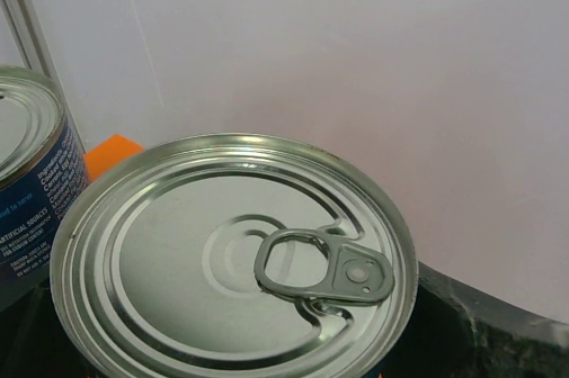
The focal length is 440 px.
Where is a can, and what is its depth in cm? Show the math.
Position in the image: (236, 270)
Edges: (53, 294), (415, 294)
Span in the image = 415 - 53 = 362 px
True span ≈ 7.5 cm
Distance = focal length * true span / span in the image = 440 * 7.5 / 362 = 9.1 cm
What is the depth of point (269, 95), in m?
0.439
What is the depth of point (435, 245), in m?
0.433
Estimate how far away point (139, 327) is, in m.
0.085
